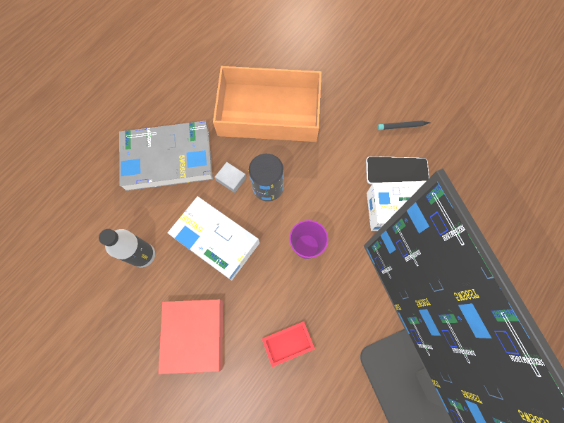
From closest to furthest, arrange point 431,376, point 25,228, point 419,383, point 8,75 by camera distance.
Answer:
point 431,376, point 419,383, point 25,228, point 8,75

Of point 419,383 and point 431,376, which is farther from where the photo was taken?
point 419,383

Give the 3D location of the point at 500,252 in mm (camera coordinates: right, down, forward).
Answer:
(493, 93, 833)

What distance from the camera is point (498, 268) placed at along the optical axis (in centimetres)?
34.4

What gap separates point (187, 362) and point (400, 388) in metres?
0.43

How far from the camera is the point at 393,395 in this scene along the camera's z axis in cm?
73.8

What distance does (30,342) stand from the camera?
781mm

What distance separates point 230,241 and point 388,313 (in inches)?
14.78

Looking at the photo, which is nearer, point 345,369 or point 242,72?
point 345,369

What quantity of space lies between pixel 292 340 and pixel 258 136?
0.48m

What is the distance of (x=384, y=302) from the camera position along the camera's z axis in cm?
80.2

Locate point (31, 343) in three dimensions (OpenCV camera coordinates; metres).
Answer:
(-0.530, 0.280, 0.780)

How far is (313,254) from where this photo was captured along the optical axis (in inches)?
32.67

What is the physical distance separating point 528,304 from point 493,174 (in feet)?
1.00

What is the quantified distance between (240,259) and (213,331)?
0.15 metres

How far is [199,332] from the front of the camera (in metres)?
0.74

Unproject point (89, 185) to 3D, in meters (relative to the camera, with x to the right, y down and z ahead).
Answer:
(-0.462, -0.064, 0.887)

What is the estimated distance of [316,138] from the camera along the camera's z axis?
903mm

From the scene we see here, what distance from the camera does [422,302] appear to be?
54.1 centimetres

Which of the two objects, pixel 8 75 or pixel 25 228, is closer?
pixel 25 228

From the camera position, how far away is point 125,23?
1032 mm

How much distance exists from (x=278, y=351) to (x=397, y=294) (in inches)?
11.32

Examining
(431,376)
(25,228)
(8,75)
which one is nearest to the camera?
(431,376)
